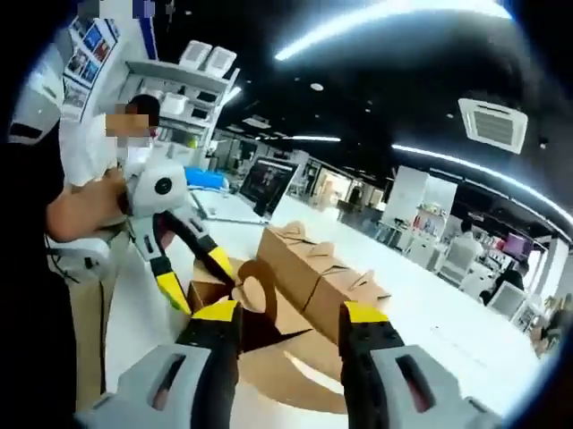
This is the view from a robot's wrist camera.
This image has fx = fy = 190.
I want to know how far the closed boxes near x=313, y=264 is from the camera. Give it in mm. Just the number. 308
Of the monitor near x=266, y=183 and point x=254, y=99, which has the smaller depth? monitor near x=266, y=183
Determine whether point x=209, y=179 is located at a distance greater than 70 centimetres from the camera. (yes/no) yes
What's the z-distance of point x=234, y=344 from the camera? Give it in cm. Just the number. 7.0
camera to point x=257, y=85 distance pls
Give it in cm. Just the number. 327.1
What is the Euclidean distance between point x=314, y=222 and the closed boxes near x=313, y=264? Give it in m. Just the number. 0.733
